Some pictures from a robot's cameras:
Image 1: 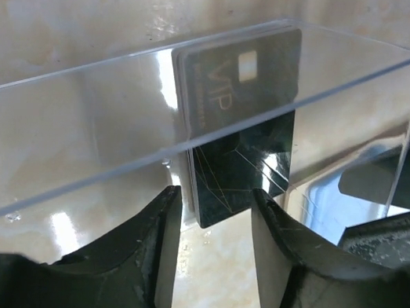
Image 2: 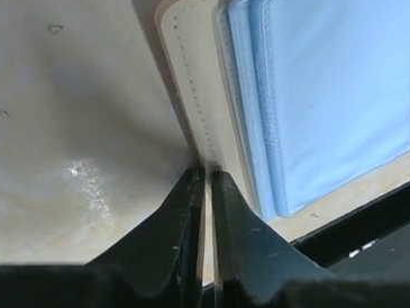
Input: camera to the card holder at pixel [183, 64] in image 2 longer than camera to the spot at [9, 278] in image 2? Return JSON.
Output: {"value": true}
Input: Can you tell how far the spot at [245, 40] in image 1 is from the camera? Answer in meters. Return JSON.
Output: {"value_m": 0.137}
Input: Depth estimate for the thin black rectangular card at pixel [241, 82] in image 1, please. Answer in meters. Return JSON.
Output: {"value_m": 0.143}
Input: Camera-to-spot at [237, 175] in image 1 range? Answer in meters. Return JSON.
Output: {"value_m": 0.162}
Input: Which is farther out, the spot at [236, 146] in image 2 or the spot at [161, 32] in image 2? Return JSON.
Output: {"value": "spot at [236, 146] in image 2"}
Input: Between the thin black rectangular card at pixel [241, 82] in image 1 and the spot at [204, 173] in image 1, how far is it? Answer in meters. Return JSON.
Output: {"value_m": 0.043}
